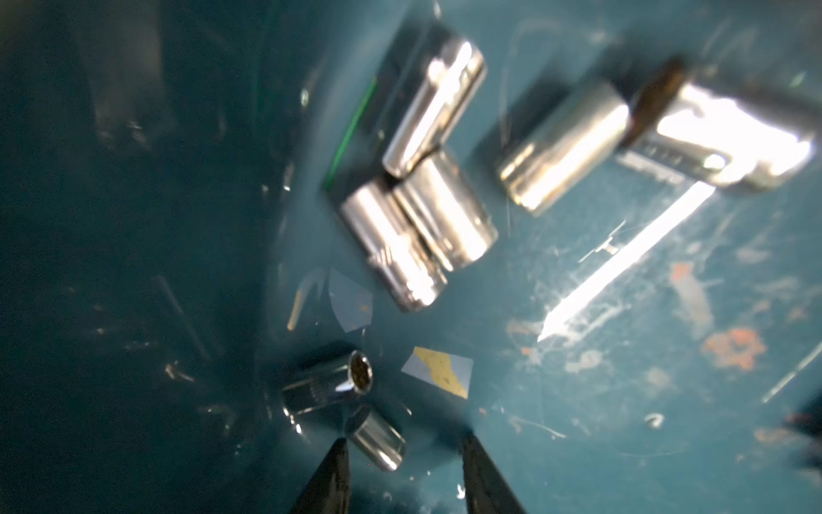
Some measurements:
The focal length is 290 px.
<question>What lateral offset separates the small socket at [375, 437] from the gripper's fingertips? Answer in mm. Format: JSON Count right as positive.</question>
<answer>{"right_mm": -10}</answer>
